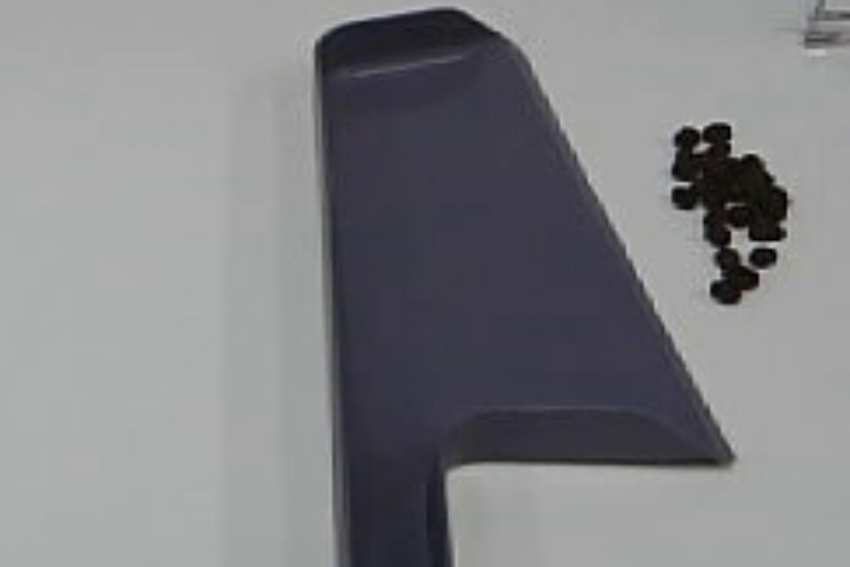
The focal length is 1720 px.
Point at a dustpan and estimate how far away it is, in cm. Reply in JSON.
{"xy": [477, 337], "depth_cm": 50.0}
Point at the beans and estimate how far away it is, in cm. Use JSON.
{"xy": [729, 218], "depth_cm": 53.5}
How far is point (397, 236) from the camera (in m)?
0.528
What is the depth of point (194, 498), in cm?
46.4
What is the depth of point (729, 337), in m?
0.506
